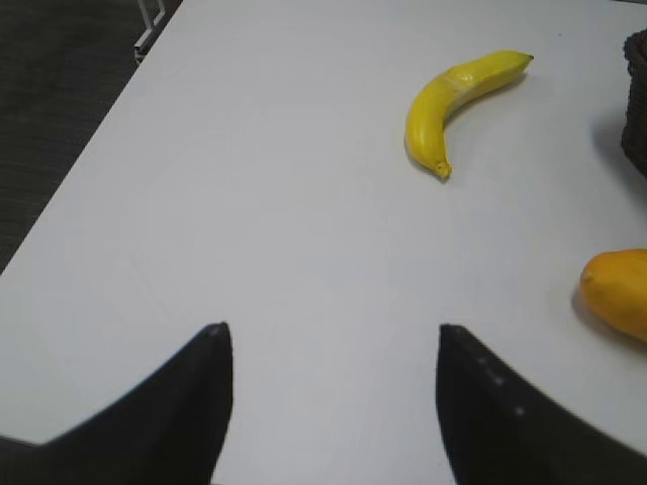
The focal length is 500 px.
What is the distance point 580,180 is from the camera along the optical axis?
0.436 meters

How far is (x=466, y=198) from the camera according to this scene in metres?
0.426

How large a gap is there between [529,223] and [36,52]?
213.3cm

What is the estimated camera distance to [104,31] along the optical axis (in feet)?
6.704

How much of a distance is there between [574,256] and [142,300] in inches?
13.00

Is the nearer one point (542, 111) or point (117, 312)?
point (117, 312)

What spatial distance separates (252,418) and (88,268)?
0.178 m

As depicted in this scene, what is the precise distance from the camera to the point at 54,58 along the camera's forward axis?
1935 millimetres

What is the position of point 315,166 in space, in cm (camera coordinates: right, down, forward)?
(-0.7, -5.4, 45.2)

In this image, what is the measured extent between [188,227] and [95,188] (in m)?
0.097

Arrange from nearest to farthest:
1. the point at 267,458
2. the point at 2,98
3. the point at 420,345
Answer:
the point at 267,458, the point at 420,345, the point at 2,98

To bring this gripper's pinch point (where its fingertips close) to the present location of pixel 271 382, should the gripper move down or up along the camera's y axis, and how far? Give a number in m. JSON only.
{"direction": "down", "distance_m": 0.068}

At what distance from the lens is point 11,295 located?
0.374 m

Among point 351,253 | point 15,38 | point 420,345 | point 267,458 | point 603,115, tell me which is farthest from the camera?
point 15,38

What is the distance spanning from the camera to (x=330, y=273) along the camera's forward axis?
1.250ft

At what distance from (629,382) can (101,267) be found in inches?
15.04

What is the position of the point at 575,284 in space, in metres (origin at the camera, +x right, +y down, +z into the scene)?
(0.187, 0.043, 0.373)

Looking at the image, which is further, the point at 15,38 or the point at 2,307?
the point at 15,38

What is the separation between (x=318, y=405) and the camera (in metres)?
0.321

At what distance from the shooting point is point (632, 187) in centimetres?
43.0

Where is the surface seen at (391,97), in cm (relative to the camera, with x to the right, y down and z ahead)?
(7.0, -13.2, 51.1)

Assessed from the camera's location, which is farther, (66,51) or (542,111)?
(66,51)

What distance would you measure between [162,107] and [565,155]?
389 mm

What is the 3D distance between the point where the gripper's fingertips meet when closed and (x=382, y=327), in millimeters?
239

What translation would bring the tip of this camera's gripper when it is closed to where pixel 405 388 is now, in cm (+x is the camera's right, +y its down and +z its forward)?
(5.1, 7.1, 20.7)

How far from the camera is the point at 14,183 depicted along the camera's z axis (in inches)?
61.37

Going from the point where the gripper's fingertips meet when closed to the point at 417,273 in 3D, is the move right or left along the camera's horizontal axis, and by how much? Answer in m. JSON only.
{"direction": "right", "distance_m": 0.069}
